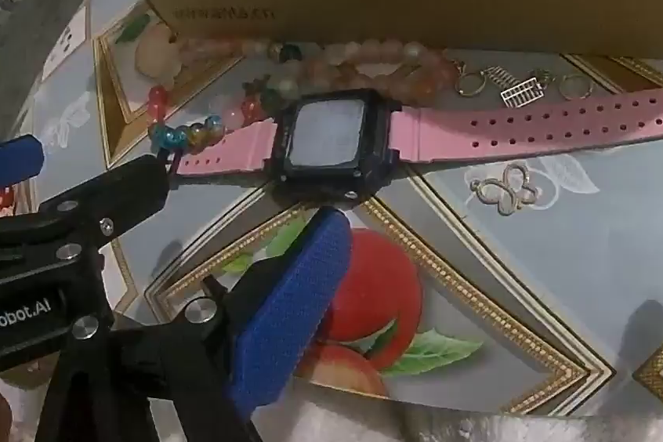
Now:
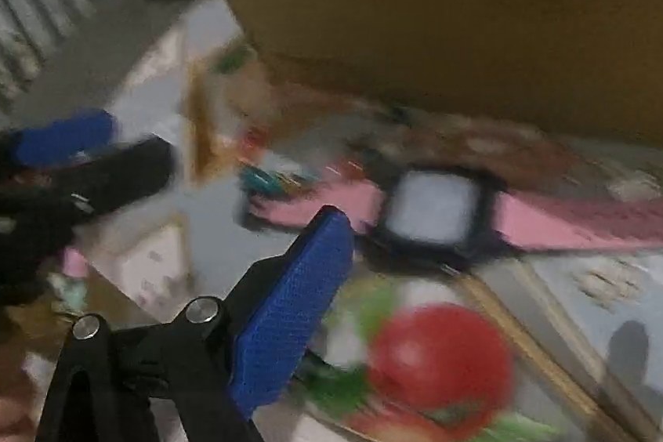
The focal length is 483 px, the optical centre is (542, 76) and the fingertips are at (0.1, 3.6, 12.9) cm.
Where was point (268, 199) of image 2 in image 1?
[177, 154]
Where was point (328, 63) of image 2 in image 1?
[224, 12]
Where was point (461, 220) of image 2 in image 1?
[356, 143]
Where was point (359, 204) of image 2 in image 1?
[261, 144]
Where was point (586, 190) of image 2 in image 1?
[477, 100]
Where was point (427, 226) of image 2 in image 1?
[324, 154]
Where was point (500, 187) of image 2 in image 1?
[393, 107]
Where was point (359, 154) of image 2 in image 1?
[258, 95]
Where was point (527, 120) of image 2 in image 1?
[414, 39]
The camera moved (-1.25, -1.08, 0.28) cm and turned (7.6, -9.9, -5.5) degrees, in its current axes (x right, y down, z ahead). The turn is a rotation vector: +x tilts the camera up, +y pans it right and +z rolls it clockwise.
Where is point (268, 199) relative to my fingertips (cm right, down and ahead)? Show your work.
In image 1: (177, 154)
Lens distortion: too large to triangulate
Depth by eye ≈ 19.1 cm
Right of the camera ≈ -12.6 cm
Down from the camera ≈ 5.7 cm
From the fingertips = (right, down, depth) − fingertips = (-12.6, 5.7, 19.1) − (0.1, 3.6, 12.9) = (-12.7, 2.1, 6.2) cm
Between the fingers? no
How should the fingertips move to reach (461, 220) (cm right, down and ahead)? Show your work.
In image 1: (356, 143)
Lens distortion: too large to triangulate
Depth by eye ≈ 16.5 cm
Right of the camera ≈ -2.9 cm
Down from the camera ≈ 5.1 cm
From the fingertips = (right, down, depth) − fingertips = (-2.9, 5.1, 16.5) − (0.1, 3.6, 12.9) = (-3.0, 1.5, 3.6) cm
Between the fingers? no
